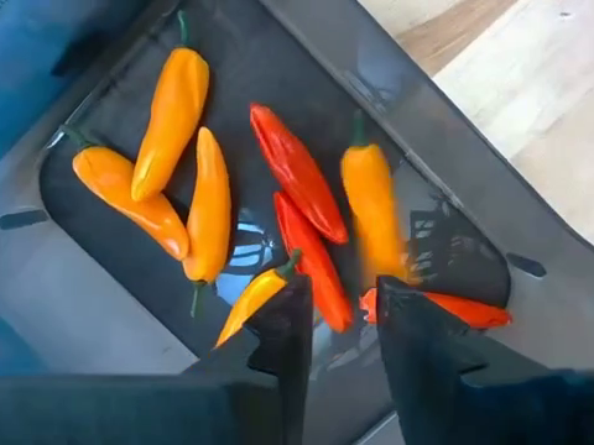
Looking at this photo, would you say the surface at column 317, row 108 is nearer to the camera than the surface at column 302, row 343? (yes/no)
no
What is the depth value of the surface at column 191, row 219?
roughly 148 millimeters
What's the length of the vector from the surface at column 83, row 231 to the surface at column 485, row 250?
roughly 162 millimeters
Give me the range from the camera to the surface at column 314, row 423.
roughly 170 millimeters
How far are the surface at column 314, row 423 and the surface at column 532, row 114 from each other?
roughly 152 millimeters
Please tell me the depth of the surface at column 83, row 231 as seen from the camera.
roughly 167 millimeters
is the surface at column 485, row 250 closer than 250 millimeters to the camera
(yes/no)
yes
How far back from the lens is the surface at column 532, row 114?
roughly 148 millimeters
